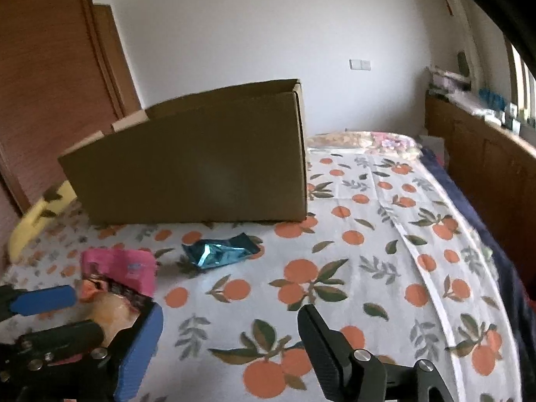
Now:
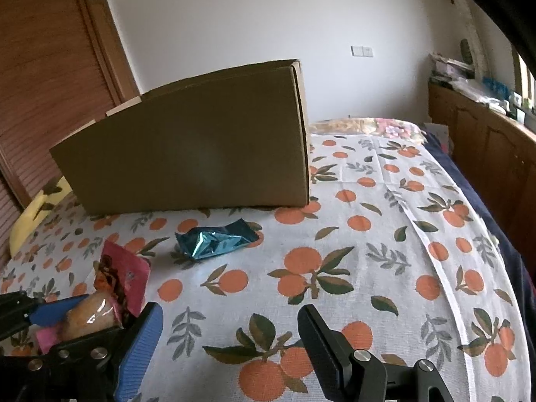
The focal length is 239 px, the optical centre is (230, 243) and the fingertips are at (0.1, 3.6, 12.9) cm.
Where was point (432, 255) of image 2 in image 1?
[421, 266]
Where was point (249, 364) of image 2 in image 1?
[252, 364]
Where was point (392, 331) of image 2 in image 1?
[383, 335]
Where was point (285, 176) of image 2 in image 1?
[285, 193]
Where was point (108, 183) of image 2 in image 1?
[114, 195]
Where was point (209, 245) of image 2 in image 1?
[214, 256]
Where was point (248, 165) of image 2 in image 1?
[251, 182]
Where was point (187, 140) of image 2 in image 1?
[193, 158]
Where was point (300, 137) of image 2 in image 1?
[300, 157]
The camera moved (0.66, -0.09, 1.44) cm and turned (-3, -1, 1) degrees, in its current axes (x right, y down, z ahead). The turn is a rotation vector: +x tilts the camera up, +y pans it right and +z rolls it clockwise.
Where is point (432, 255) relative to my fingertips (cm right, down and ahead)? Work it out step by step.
In image 1: (421, 266)
Lens distortion: too large to triangulate
Depth ~ 13.4 cm
Right of the camera ~ 15.6 cm
Down from the camera ~ 0.9 cm
From the fingertips = (right, down, depth) - fingertips = (15.6, 0.9, 13.4) - (0.1, 3.6, 12.9) = (15.5, -2.7, 0.5) cm
Would the fingertips close on that exact spot? no
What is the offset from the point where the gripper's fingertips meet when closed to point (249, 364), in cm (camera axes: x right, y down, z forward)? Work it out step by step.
In image 1: (252, 364)
Lens distortion: too large to triangulate
Depth ~ 12.2 cm
Right of the camera ~ 1.1 cm
Down from the camera ~ 6.8 cm
From the fingertips = (right, down, depth) - fingertips = (1.1, 6.8, 12.2) - (0.1, 3.6, 12.9) = (1.0, 3.2, -0.7) cm
Would the fingertips close on that exact spot? no
